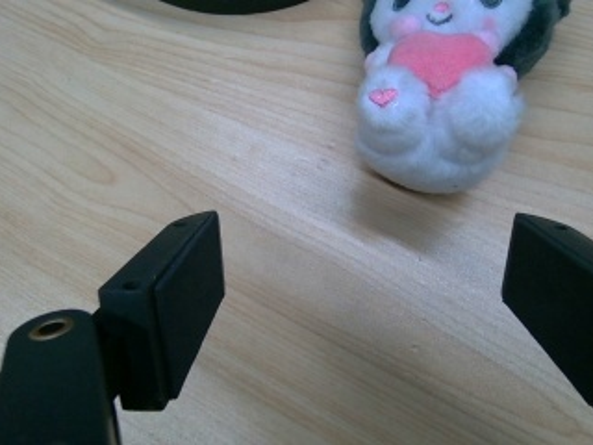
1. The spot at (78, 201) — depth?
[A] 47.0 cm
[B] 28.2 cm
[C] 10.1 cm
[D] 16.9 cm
[D] 16.9 cm
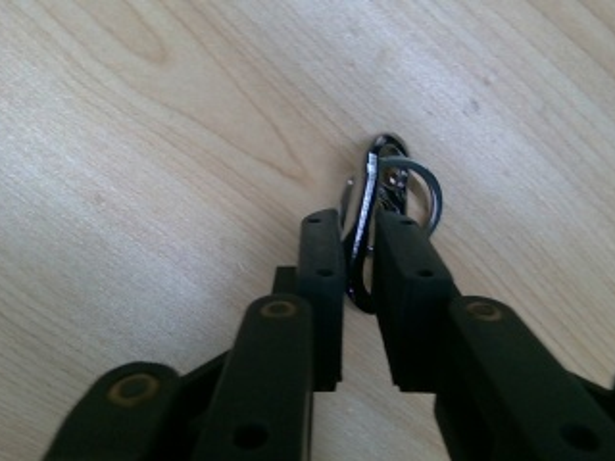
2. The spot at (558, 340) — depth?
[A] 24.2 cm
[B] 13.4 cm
[B] 13.4 cm
